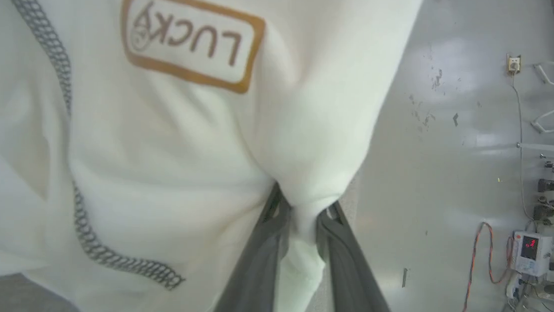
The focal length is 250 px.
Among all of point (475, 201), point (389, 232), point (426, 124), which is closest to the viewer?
point (389, 232)

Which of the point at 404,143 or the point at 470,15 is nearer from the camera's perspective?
the point at 404,143

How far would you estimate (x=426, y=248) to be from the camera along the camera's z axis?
37.51 inches

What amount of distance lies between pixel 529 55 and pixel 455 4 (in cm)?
115.9

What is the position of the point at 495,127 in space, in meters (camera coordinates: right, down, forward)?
(1.260, -0.169, 1.314)

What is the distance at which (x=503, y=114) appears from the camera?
137.6 cm

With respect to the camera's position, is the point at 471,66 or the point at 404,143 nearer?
the point at 404,143

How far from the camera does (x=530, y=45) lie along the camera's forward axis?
160.7 cm

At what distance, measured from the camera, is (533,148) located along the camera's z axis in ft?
5.272

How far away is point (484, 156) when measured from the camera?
1.239m

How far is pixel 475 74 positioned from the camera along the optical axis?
117.0 cm

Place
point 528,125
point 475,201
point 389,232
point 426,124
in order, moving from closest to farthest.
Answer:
1. point 389,232
2. point 426,124
3. point 475,201
4. point 528,125

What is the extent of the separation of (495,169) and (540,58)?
123.4cm

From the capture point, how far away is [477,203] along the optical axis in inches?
47.39

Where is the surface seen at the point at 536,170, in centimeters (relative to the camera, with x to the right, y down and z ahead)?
(203.1, 11.5, 172.9)

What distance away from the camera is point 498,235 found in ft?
4.403

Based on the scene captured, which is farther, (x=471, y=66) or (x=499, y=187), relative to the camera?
(x=499, y=187)

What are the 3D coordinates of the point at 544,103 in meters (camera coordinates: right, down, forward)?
(2.194, -0.435, 1.809)

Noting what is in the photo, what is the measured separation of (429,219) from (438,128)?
0.388m

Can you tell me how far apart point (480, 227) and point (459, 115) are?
2.095 feet

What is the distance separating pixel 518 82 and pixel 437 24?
105.8cm

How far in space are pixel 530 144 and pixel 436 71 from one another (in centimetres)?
135.9

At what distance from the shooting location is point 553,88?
1.944 metres
